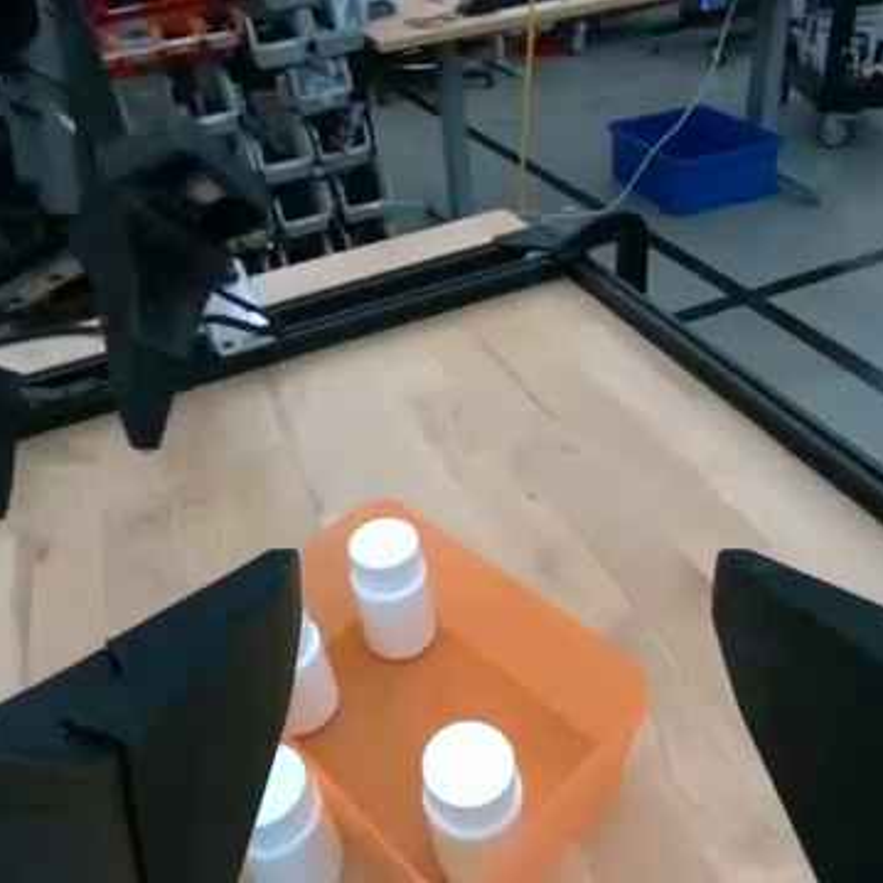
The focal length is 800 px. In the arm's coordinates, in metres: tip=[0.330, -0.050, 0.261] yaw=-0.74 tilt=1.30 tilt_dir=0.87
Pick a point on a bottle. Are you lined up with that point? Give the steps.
Bottle: at (399, 623)
Going straight down, the gripper lands: below the image
Error right in the image ≈ -0.062 m
Error up in the image ≈ 0.202 m
Image right, in the arm's axes = (cos(yaw), sin(yaw)) = (cos(-0.74), sin(-0.74)) = (0.738, -0.674)
Image up, in the arm's axes = (-sin(yaw), cos(yaw)) = (0.674, 0.738)
Move = error right · image right + error up · image up = -0.062 · (0.738, -0.674) + 0.202 · (0.674, 0.738) = (0.090, 0.191) m
Goal = tip + move = (0.330, -0.050) + (0.090, 0.191) = (0.420, 0.141) m
Distance to move = √(0.090² + 0.191²) = 0.211 m
Lined up (within 0.02 m)? 0.211 ≥ 0.02, so no
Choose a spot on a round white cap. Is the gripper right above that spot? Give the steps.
Round white cap: at (382, 549)
Going straight down, the gripper lands: below the image
Error right in the image ≈ -0.064 m
Error up in the image ≈ 0.214 m
Image right, in the arm's axes = (cos(yaw), sin(yaw)) = (cos(-0.74), sin(-0.74)) = (0.738, -0.674)
Image up, in the arm's axes = (-sin(yaw), cos(yaw)) = (0.674, 0.738)
Move = error right · image right + error up · image up = -0.064 · (0.738, -0.674) + 0.214 · (0.674, 0.738) = (0.097, 0.201) m
Goal = tip + move = (0.330, -0.050) + (0.097, 0.201) = (0.427, 0.151) m
Distance to move = √(0.097² + 0.201²) = 0.223 m
Lined up (within 0.02 m)? 0.223 ≥ 0.02, so no
